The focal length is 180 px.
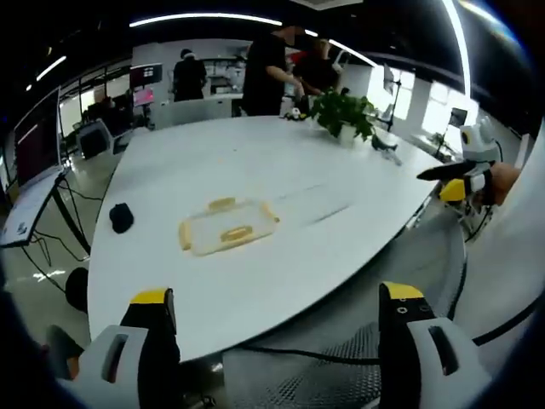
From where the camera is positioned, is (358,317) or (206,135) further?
(206,135)

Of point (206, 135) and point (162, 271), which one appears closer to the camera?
point (162, 271)

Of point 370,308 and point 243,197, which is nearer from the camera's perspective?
point 370,308

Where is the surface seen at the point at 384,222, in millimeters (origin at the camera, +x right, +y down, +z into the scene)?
(290, 48, 424)

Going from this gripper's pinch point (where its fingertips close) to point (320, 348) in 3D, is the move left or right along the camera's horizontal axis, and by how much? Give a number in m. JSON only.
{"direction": "right", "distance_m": 0.060}

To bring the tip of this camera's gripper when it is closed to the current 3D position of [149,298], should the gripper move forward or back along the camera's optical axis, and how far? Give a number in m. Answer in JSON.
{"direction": "back", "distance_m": 0.052}

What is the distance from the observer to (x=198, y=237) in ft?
1.09

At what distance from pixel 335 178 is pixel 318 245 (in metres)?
0.30

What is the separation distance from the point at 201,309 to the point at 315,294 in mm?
183

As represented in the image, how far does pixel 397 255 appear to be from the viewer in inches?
12.65

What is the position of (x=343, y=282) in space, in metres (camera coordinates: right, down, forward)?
(0.120, 0.139, 0.288)

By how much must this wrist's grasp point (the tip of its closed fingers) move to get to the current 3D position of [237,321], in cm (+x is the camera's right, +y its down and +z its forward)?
(-5.5, 11.8, 9.3)

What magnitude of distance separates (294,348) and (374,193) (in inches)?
20.19

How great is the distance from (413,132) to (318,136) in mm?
4771

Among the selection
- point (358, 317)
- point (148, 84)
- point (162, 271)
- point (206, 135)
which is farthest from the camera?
point (148, 84)

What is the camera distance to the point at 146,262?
0.26 m

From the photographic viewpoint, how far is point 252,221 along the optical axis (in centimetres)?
38.3

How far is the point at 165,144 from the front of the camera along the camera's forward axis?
0.71 meters

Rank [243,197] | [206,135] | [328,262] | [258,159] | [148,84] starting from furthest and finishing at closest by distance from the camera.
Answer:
[148,84] > [206,135] > [258,159] > [243,197] > [328,262]

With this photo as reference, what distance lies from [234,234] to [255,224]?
0.07m

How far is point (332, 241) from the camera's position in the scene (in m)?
0.36

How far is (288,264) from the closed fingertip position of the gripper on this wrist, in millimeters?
194

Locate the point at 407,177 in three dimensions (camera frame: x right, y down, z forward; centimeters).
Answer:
(63.1, -13.2, 70.1)

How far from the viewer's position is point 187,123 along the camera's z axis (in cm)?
103.1

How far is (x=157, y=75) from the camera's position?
1.84m

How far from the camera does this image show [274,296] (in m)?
0.26

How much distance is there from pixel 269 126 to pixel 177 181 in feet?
2.31
